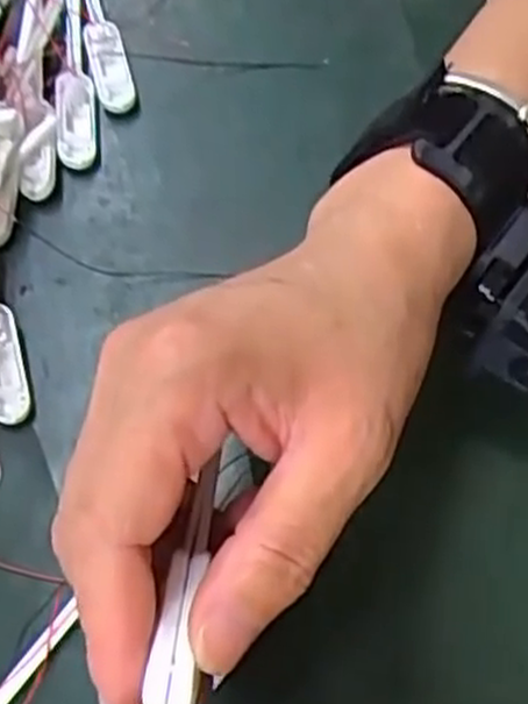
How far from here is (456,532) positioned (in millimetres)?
283

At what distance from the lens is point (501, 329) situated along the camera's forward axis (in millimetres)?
268

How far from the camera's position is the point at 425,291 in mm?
240

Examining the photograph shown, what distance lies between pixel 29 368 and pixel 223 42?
16.3 cm

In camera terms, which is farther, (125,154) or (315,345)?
(125,154)

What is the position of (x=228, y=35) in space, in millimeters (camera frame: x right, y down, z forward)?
(-13, -130, 399)

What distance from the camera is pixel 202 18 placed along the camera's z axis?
405mm

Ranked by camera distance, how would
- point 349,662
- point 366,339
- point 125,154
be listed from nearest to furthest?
point 366,339 → point 349,662 → point 125,154

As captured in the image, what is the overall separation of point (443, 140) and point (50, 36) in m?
0.201

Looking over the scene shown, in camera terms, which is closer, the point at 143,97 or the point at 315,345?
the point at 315,345

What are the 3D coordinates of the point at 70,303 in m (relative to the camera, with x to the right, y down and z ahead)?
(-0.070, -0.017, 0.345)

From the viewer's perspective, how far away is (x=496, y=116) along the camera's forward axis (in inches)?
10.66

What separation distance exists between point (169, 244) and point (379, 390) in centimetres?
15.9

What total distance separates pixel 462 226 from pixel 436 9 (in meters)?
0.187

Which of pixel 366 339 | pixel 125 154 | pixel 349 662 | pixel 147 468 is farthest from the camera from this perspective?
pixel 125 154

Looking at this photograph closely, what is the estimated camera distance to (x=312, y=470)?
20.7 cm

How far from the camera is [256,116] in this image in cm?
38.4

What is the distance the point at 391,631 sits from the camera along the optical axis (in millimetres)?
270

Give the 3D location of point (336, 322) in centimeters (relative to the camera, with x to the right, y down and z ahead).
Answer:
(1.8, -0.7, 22.1)

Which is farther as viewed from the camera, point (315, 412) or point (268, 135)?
point (268, 135)

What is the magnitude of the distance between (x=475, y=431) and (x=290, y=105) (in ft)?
0.536

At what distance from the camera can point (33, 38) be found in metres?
0.398

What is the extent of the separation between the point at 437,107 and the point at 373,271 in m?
0.058
